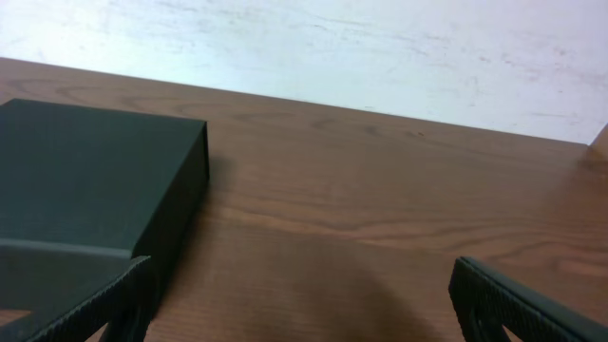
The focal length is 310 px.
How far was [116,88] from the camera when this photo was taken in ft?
1.82

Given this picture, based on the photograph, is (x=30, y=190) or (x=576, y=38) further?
(x=576, y=38)

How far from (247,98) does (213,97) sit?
0.06 m

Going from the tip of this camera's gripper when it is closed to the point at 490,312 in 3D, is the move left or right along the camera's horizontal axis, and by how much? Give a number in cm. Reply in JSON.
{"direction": "right", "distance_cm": 4.7}

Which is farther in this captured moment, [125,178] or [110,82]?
[110,82]

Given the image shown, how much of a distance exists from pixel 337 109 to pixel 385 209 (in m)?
0.28

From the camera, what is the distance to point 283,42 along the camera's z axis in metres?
0.55

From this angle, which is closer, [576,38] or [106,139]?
[106,139]

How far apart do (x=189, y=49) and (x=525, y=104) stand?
0.64 metres

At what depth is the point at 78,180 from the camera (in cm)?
23.1

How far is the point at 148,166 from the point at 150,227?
6.6 centimetres

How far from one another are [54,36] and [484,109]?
825 mm

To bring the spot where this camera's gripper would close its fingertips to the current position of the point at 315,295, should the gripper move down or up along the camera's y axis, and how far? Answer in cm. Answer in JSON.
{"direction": "down", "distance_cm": 7.7}

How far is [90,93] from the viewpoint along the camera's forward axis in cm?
52.9

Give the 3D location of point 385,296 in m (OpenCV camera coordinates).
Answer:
(0.077, 0.116, 0.279)

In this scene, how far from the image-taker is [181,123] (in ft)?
1.05

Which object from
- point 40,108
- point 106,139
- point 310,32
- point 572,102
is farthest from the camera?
point 572,102

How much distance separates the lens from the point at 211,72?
0.59 m

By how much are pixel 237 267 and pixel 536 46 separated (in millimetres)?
594

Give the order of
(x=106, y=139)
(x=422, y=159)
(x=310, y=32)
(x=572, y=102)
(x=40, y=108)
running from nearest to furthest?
(x=106, y=139) < (x=40, y=108) < (x=422, y=159) < (x=310, y=32) < (x=572, y=102)

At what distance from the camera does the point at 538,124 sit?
59.9 centimetres

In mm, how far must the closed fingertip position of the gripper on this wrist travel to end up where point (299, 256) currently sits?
215

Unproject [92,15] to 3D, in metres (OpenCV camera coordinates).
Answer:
(-0.372, -0.275, 0.545)

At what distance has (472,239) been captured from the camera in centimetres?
35.3

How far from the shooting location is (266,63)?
0.57 meters

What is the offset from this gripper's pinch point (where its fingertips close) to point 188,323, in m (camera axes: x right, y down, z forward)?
(-0.087, 0.085, 0.144)

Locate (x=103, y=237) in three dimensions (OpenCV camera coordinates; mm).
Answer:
(-124, 43, 192)
